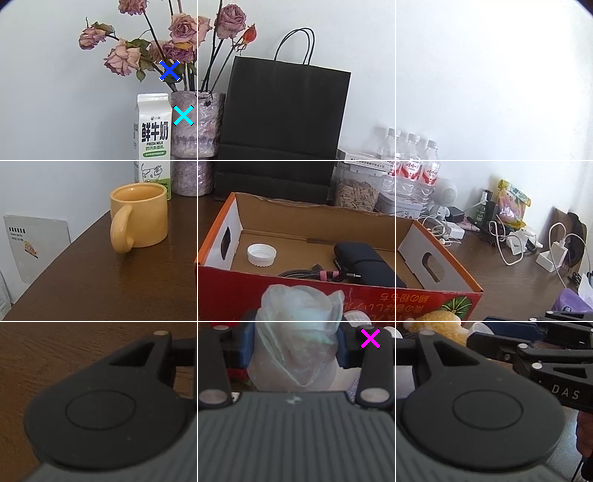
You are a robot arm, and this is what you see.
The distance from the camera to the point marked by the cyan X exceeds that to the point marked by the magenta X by 0.40 m.
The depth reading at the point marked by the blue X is 0.45 m.
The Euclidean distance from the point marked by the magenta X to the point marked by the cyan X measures 0.57 m.
